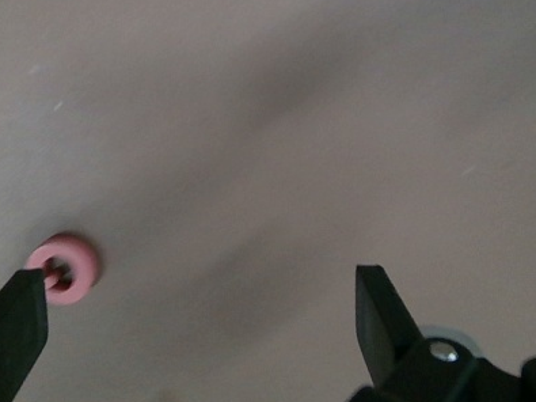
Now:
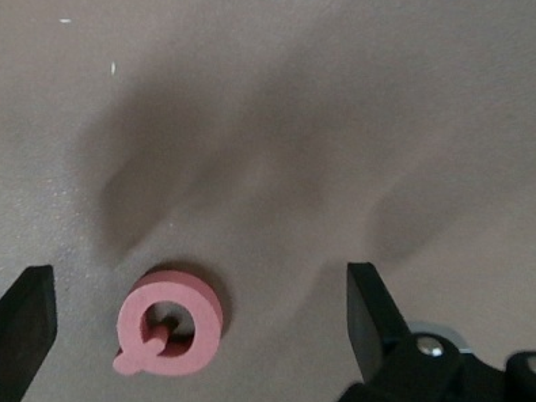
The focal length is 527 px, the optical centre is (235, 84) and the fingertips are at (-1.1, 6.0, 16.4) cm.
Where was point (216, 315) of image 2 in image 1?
[92, 271]
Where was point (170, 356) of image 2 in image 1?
[57, 290]
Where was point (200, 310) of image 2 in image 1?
[82, 266]
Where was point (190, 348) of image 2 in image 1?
[71, 287]
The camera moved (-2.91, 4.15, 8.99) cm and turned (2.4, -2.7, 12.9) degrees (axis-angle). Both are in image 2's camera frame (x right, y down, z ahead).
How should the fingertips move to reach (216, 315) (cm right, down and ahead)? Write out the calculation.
Same point in image 1: (92, 271)
Lens distortion: small
Without the rotation = (92, 271) rotated by (-2.4, 2.7, -12.9) degrees = (164, 319)
Disparity in x = 164 - 216 = -52 px
Pixels from centre = 164 - 235 = -71 px
Depth = (focal length * move right - pixels from centre * move ahead) / disparity = (527 * (-2.91) - (-71) * 8.99) / (-52) = (-1533.57 - (-638.29)) / (-52) = -895.28 / (-52) = 17.2 cm
Right of the camera = (x - centre x) * depth / focal length = (216 - 235) * 17.2 / 527 = -0.6 cm
Down from the camera = (y - centre y) * depth / focal length = (315 - 84) * 17.2 / 527 = 7.5 cm
Offset = (right, down, depth) - fingertips = (-0.6, 7.5, 17.2) - (-1.1, 6.0, 16.4) = (0.5, 1.5, 0.8) cm
Would the fingertips close on that exact spot? maybe
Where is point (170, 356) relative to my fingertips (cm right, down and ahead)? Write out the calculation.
Same point in image 1: (57, 290)
Lens distortion: small
Without the rotation = (57, 290) rotated by (-2.4, 2.7, -12.9) degrees = (134, 345)
Disparity in x = 134 - 170 = -36 px
Pixels from centre = 134 - 235 = -101 px
Depth = (focal length * move right - pixels from centre * move ahead) / disparity = (527 * (-2.91) - (-101) * 8.99) / (-36) = (-1533.57 - (-907.99)) / (-36) = -625.58 / (-36) = 17.4 cm
Right of the camera = (x - centre x) * depth / focal length = (170 - 235) * 17.4 / 527 = -2.1 cm
Down from the camera = (y - centre y) * depth / focal length = (356 - 84) * 17.4 / 527 = 9.0 cm
Offset = (right, down, depth) - fingertips = (-2.1, 9.0, 17.4) - (-1.1, 6.0, 16.4) = (-1.0, 3.0, 1.0) cm
Would the fingertips close on that exact spot? no
